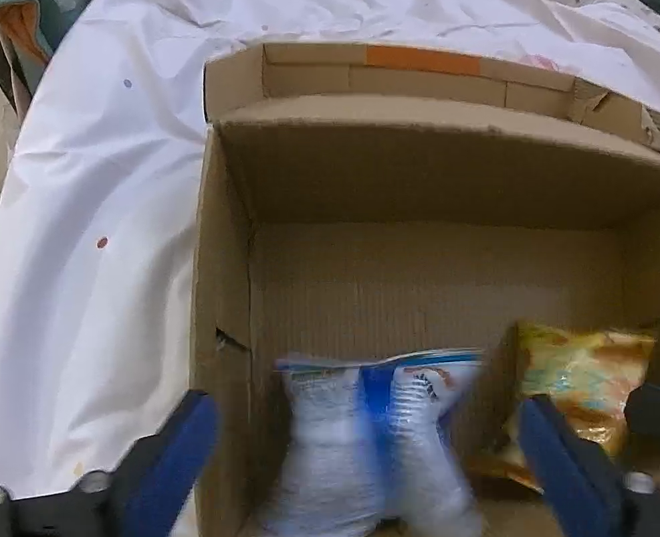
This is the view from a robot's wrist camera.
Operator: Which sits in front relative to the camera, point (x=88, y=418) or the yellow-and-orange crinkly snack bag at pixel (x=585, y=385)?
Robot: the yellow-and-orange crinkly snack bag at pixel (x=585, y=385)
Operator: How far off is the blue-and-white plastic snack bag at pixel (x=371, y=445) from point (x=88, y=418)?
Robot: 18.9 centimetres
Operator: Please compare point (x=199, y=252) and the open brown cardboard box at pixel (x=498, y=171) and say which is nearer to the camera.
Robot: point (x=199, y=252)
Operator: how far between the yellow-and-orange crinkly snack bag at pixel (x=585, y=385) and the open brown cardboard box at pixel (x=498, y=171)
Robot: 12.8 centimetres
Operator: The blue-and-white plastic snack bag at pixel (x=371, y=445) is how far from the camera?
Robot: 17.1 centimetres
